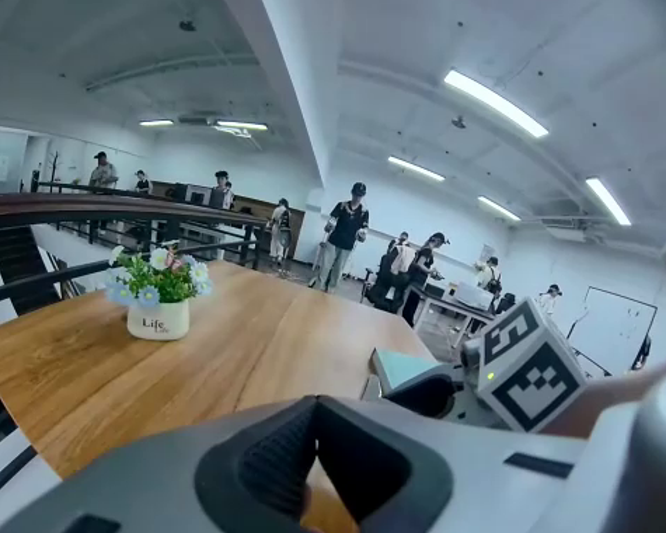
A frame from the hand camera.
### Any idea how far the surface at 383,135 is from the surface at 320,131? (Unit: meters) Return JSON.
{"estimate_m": 1.80}

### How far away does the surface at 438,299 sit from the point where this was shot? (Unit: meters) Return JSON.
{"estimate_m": 2.21}

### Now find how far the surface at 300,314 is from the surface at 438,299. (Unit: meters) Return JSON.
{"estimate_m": 2.01}

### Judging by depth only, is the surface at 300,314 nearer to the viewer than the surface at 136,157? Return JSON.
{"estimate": true}

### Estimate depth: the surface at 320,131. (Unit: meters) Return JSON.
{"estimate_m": 2.82}

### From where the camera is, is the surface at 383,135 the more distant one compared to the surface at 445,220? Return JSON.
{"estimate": false}

